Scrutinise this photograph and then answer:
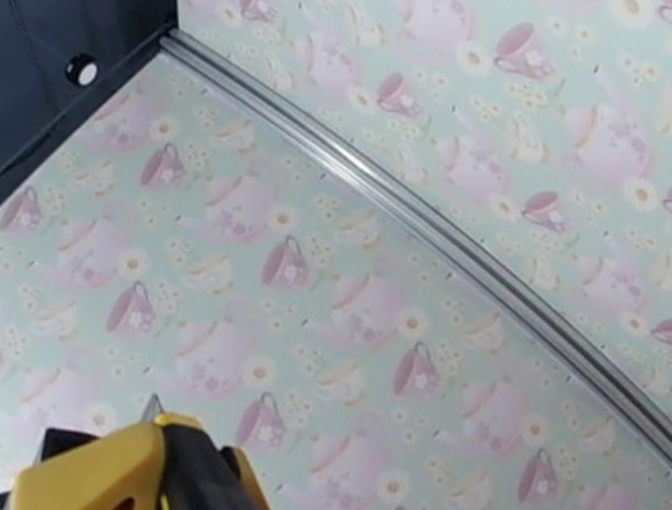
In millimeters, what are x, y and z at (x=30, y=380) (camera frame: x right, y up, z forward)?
(-347, -144, 726)

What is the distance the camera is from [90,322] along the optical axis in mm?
765

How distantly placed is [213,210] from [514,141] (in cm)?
38.2

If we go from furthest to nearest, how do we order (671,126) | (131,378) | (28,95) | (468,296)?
(28,95) > (468,296) > (131,378) > (671,126)

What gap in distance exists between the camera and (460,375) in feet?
2.614

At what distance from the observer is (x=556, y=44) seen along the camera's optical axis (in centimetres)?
54.3

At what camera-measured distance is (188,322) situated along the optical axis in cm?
78.1

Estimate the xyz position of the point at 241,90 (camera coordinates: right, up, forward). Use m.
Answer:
(-0.121, 0.218, 0.895)

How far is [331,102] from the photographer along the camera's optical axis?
0.833m

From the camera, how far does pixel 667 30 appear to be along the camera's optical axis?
451 mm

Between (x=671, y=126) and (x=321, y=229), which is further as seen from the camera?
(x=321, y=229)

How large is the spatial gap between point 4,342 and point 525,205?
0.615m

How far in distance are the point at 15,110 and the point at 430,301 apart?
255.1 centimetres

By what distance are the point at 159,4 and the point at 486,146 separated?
2.948m

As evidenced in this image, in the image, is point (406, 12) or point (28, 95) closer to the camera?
point (406, 12)

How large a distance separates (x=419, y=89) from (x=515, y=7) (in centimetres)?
18.3

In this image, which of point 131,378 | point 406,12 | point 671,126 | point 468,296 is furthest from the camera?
point 468,296

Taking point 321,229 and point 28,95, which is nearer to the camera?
point 321,229

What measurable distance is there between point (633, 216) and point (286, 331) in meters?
0.412

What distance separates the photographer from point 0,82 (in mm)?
2575

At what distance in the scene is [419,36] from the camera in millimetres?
650

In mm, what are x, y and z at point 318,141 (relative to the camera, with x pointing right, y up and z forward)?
(-21, 143, 873)

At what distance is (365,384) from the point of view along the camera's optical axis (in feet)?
2.556
